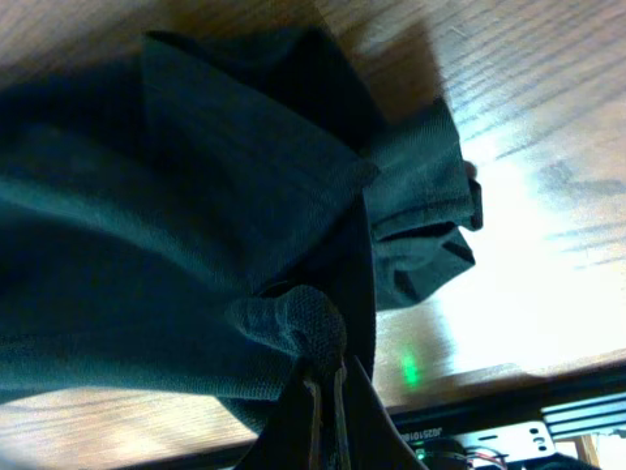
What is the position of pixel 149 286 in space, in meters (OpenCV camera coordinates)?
(-0.084, 0.026, 0.220)

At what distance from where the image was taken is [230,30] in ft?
0.557

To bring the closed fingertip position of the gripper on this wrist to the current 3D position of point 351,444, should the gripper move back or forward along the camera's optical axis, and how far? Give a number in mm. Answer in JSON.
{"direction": "back", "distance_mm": 34}

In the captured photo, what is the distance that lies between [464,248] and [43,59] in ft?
0.724

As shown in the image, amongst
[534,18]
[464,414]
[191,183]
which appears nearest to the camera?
[534,18]

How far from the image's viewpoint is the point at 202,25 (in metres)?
0.169

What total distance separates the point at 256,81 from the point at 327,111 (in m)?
0.032

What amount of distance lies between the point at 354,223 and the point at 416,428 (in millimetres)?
273

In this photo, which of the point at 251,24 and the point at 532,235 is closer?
the point at 251,24

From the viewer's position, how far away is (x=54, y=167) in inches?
7.64

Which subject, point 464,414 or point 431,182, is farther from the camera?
point 464,414

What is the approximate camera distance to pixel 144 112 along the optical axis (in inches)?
7.57

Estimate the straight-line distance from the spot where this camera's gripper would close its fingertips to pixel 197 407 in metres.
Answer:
0.334

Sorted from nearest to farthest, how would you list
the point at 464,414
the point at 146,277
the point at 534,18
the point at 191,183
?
the point at 534,18 → the point at 191,183 → the point at 146,277 → the point at 464,414

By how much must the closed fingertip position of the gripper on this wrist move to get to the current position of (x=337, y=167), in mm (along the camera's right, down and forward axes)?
(7, -60, 63)

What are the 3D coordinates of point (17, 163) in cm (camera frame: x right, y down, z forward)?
(-13.6, -3.3, 19.7)

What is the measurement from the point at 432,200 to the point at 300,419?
144 millimetres

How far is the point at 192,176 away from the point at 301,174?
0.055 m

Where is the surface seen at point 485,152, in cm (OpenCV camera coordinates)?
(8.2, -3.9, 19.8)

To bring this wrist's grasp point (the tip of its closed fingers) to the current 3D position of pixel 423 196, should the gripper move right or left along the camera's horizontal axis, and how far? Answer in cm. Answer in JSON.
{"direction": "right", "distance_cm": 4.8}

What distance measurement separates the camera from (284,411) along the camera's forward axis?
70 mm

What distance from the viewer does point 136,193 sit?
0.619 ft

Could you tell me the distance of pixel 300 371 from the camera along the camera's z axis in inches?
3.37

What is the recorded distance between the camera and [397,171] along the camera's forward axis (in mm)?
183

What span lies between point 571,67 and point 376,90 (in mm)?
80

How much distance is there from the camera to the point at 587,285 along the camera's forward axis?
253 millimetres

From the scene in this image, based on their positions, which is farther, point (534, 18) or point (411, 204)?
point (411, 204)
